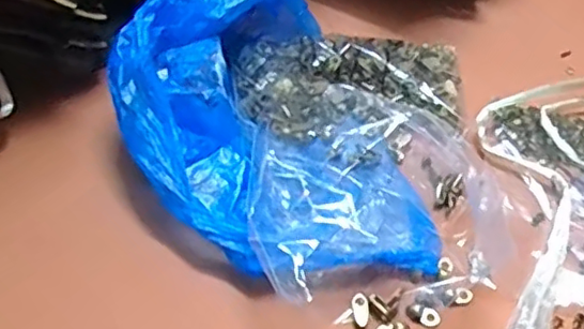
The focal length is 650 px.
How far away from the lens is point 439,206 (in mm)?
401

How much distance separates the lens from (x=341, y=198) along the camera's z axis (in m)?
0.40

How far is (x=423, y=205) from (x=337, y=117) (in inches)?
3.40

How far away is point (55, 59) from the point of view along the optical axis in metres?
0.46

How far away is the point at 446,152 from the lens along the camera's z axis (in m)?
0.42

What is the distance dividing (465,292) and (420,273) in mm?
27

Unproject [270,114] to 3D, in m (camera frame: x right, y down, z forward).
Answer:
(-0.014, -0.035, 0.444)

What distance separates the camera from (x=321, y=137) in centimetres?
43.5

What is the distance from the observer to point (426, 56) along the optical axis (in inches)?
18.70

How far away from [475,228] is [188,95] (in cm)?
19.1

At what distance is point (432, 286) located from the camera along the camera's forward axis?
363mm

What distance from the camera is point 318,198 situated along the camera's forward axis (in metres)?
0.41

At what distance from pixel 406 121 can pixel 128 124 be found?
17.9 cm

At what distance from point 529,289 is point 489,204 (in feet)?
0.20

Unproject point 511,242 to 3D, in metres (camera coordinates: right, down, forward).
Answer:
(0.131, 0.046, 0.379)

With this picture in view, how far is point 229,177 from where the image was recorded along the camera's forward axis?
391 millimetres

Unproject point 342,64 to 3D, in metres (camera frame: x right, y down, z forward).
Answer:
(0.037, -0.071, 0.455)
